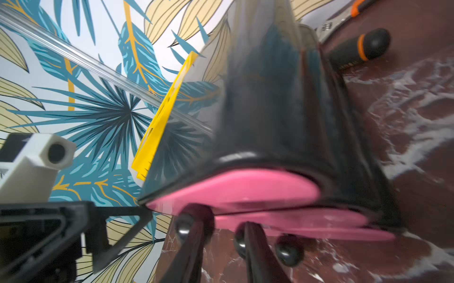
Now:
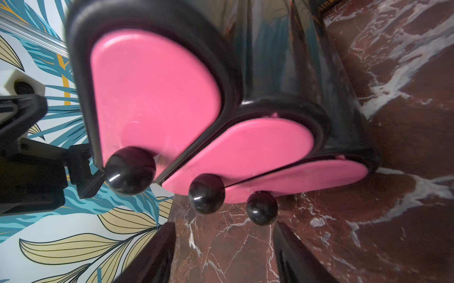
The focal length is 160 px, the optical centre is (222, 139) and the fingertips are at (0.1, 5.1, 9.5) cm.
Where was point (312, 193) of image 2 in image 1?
[335, 240]
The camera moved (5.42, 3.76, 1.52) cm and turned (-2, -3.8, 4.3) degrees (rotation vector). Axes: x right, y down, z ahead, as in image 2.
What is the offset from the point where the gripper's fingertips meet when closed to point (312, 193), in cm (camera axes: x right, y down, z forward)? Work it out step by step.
Match in image 1: (335, 240)
Lens distortion: small
Corrected for the turn = (335, 240) rotated by (2, 3.8, -4.3) degrees = (357, 228)
Shift in x = 357 − 312 = 45 px
Pixels from centre = 357 − 222 = 135 px
Depth = (focal length × move right − pixels from centre × move ahead) / shift = (160 × 5.42 − 135 × 1.52) / 45 = (867.2 − 205.2) / 45 = 662 / 45 = 14.7 cm
Right of the camera ≈ 8.3 cm
Down from the camera ≈ 4.6 cm
From the fingertips = (right, down, depth) − fingertips = (8.3, 4.6, 14.7) − (0.1, 5.1, 9.5) = (8.2, -0.5, 5.2) cm
Would closing now pinch that exact spot? no
